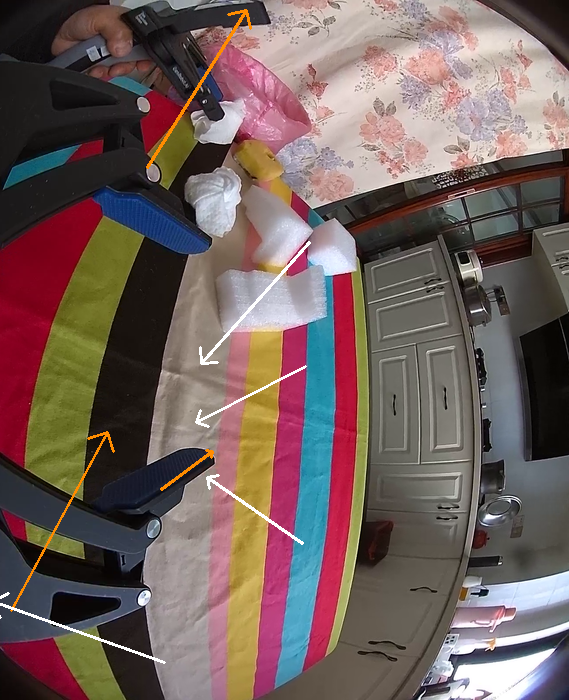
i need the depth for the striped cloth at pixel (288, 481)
Approximately 26.2 cm

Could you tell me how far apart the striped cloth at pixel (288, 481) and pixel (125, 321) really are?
Approximately 21.9 cm

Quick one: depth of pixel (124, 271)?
Approximately 17.5 cm

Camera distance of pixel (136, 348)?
Approximately 17.5 cm

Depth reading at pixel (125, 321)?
Approximately 17.2 cm

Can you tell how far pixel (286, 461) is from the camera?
Approximately 26.5 cm

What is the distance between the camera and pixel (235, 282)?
Approximately 22.8 cm

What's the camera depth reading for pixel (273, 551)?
Approximately 22.5 cm

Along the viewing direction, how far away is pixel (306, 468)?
Approximately 28.7 cm

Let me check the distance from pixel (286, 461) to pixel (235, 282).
Approximately 18.4 cm

